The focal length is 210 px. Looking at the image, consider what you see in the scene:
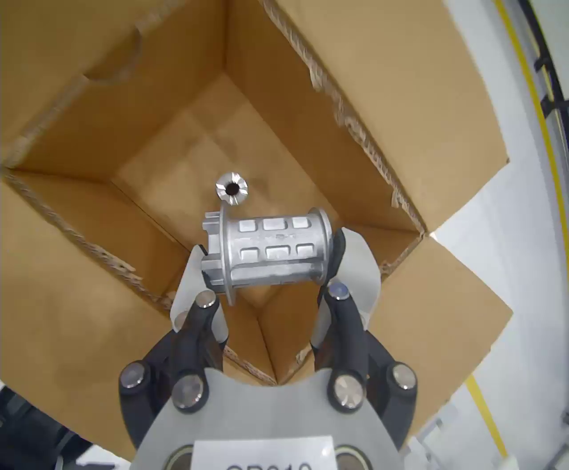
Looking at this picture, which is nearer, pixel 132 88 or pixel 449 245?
pixel 132 88

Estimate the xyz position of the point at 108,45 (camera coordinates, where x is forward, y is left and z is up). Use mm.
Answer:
(130, 115, 130)

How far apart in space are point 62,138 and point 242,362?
24.8 cm

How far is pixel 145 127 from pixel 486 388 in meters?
2.956

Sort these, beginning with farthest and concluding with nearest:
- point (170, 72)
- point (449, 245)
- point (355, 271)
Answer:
point (449, 245)
point (170, 72)
point (355, 271)

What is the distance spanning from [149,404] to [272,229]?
3.03 inches

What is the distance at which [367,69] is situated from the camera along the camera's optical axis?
0.571ft

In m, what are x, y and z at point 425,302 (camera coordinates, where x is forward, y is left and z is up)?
(0.228, -0.160, -0.074)

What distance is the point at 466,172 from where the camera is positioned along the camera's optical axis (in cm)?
21.3

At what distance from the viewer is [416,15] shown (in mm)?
164

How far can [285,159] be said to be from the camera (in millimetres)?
331

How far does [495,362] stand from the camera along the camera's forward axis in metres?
1.750

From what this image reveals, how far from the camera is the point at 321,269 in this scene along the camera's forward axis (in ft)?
0.339

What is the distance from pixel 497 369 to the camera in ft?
5.835

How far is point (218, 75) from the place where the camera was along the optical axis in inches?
11.16

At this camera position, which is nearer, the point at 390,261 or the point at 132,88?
the point at 132,88

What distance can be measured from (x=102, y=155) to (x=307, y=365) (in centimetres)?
30.9

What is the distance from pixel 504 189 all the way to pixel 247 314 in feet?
6.557

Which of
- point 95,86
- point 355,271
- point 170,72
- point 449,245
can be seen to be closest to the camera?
point 355,271

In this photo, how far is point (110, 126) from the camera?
0.636ft

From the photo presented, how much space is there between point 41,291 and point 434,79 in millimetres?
364

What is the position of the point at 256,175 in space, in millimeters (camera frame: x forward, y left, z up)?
(326, 34, 89)

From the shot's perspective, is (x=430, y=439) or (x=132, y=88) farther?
(x=430, y=439)
